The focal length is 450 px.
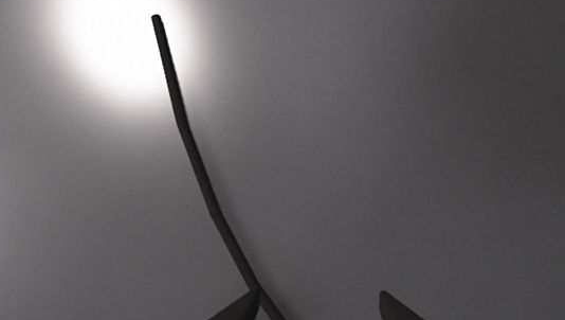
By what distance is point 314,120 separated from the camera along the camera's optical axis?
0.29 meters

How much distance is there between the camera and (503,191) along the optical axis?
0.28m

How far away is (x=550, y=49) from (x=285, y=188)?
21.4 cm

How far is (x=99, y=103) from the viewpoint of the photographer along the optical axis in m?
0.29

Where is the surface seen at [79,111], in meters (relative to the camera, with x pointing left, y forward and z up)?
(0.124, 0.285, 0.029)

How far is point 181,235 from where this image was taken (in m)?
0.27

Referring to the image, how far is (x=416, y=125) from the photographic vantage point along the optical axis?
0.29m

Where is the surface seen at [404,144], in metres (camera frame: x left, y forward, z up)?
(-0.080, 0.289, 0.010)

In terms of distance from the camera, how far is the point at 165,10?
0.31 meters

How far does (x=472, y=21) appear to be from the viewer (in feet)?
1.04

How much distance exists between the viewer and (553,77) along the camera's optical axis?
1.010ft

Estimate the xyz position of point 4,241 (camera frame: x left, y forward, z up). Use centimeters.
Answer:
(15.8, 26.2, -4.7)

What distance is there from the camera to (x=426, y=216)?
0.28 metres
